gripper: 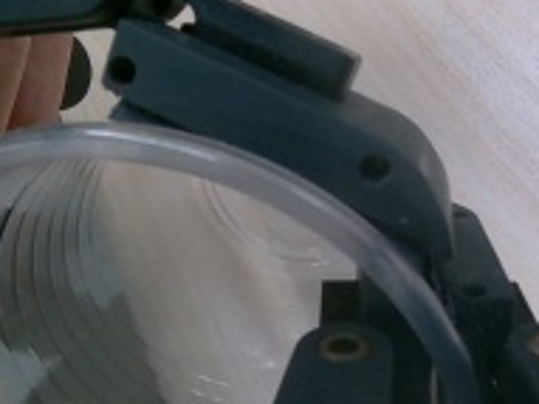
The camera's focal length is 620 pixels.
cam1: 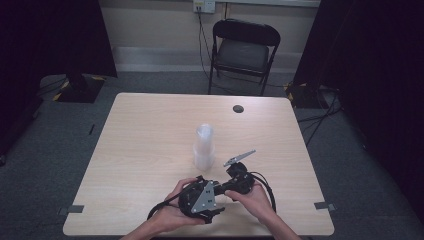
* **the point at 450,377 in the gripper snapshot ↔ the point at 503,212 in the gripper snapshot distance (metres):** 0.097
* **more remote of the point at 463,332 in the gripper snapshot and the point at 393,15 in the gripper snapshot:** point at 393,15 in the gripper snapshot
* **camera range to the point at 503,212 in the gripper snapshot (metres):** 0.159
